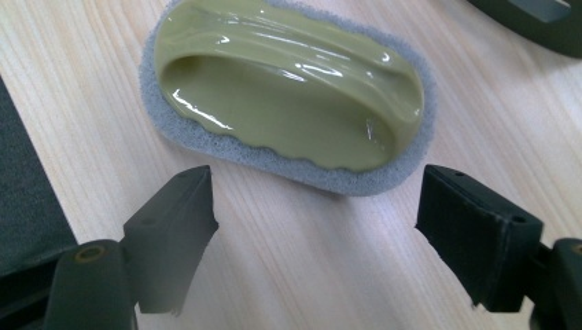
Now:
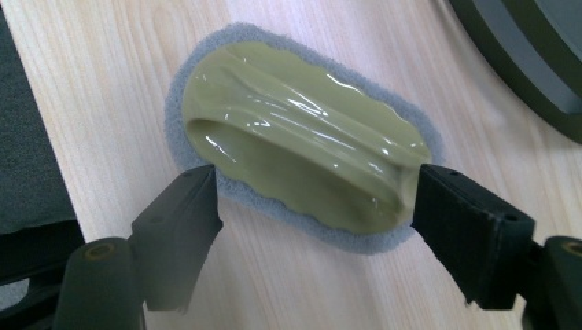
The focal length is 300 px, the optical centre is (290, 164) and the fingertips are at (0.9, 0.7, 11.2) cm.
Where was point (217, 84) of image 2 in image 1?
[182, 18]
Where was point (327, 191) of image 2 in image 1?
[317, 126]
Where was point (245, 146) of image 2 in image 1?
[224, 89]
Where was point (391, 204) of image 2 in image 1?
[387, 117]
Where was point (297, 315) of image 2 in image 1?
[312, 283]
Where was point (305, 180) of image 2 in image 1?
[292, 118]
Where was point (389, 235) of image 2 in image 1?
[393, 169]
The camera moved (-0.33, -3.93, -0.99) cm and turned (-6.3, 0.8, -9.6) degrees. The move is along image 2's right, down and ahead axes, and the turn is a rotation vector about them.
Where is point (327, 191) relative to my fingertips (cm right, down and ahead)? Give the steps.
Same point in image 1: (317, 126)
Lens distortion: small
Corrected for the turn = (317, 126) rotated by (6.3, -0.8, 9.6) degrees = (322, 97)
Shift in y = 97 − 191 = -94 px
Pixels from centre = 97 − 164 = -67 px
Depth = (focal length × move down − pixels from centre × move ahead) ÷ shift = (300 × (-3.93) − (-67) × (-0.99)) ÷ (-94) = (-1179 − 66.33) ÷ (-94) = -1245.33 ÷ (-94) = 13.2 cm
Right of the camera = (x − centre x) × depth ÷ focal length = (327 − 290) × 13.2 ÷ 300 = 1.6 cm
Down from the camera = (y − centre y) × depth ÷ focal length = (191 − 164) × 13.2 ÷ 300 = 1.2 cm
From the fingertips = (right, down, depth) − fingertips = (1.6, 1.2, 13.2) − (0.9, 0.7, 11.2) = (0.7, 0.5, 2.0) cm
Between the fingers? no
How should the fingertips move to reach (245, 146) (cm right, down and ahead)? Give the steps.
Same point in image 1: (224, 89)
Lens distortion: small
Corrected for the turn = (224, 89) rotated by (6.3, -0.8, 9.6) degrees = (234, 42)
Shift in y = 42 − 146 = -104 px
Pixels from centre = 42 − 164 = -122 px
Depth = (focal length × move down − pixels from centre × move ahead) ÷ shift = (300 × (-3.93) − (-122) × (-0.99)) ÷ (-104) = (-1179 − 120.78) ÷ (-104) = -1299.78 ÷ (-104) = 12.5 cm
Right of the camera = (x − centre x) × depth ÷ focal length = (245 − 290) × 12.5 ÷ 300 = -1.9 cm
Down from the camera = (y − centre y) × depth ÷ focal length = (146 − 164) × 12.5 ÷ 300 = -0.8 cm
From the fingertips = (right, down, depth) − fingertips = (-1.9, -0.8, 12.5) − (0.9, 0.7, 11.2) = (-2.8, -1.5, 1.3) cm
Between the fingers? no
